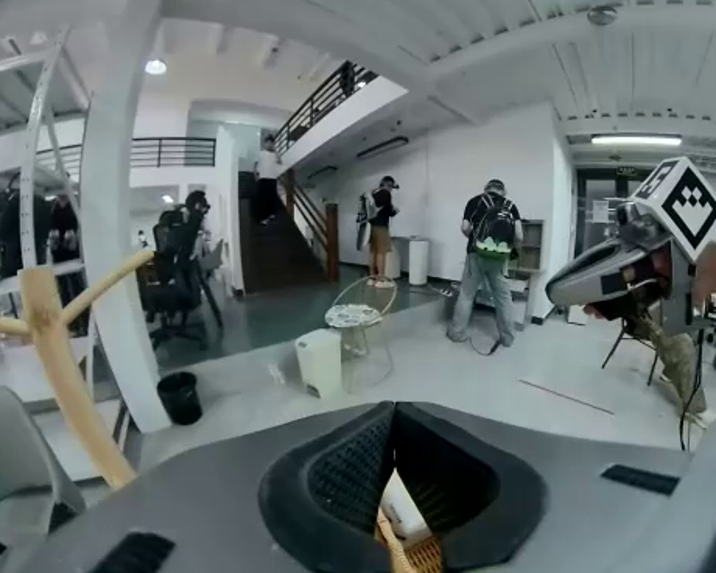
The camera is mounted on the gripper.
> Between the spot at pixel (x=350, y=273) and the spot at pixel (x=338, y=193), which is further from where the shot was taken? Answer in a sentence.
The spot at pixel (x=338, y=193) is further.
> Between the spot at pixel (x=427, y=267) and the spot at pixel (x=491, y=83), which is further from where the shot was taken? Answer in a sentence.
The spot at pixel (x=427, y=267) is further.
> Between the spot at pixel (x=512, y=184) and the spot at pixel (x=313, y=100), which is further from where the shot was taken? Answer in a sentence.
The spot at pixel (x=313, y=100) is further.
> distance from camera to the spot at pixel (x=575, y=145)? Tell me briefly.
Looks like 2.67 m.
